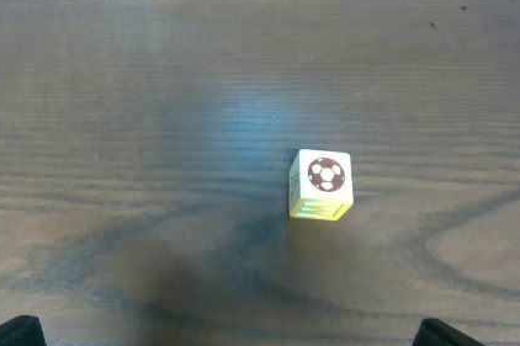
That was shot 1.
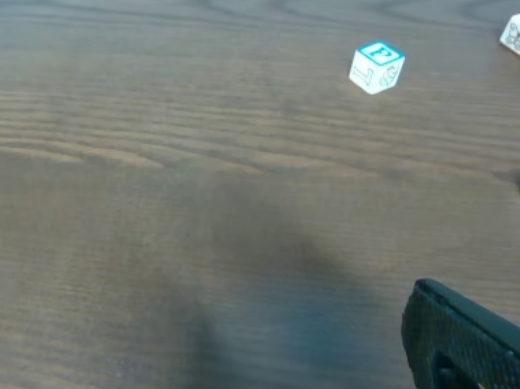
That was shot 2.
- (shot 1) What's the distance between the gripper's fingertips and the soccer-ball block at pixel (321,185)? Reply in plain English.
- 14.1 cm from the fingertips.
